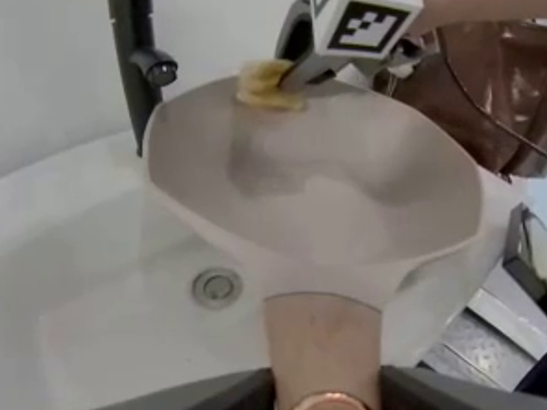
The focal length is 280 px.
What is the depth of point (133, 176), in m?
0.276
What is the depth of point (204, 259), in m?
0.345
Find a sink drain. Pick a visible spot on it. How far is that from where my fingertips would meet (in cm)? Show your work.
Where the fingertips would meet: pixel (335, 366), depth ~ 11.0 cm
Sink drain: pixel (213, 289), depth ~ 32.1 cm
Ahead = object depth - fingertip depth = 32.1 - 11.0 = 21.1 cm
Right of the fingertips ~ -13.2 cm
Down from the fingertips ~ 0.8 cm
Distance = sqrt(ahead**2 + right**2 + down**2) = sqrt(21.1**2 + (-13.2)**2 + 0.8**2) = 24.9 cm
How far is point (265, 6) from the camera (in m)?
0.350
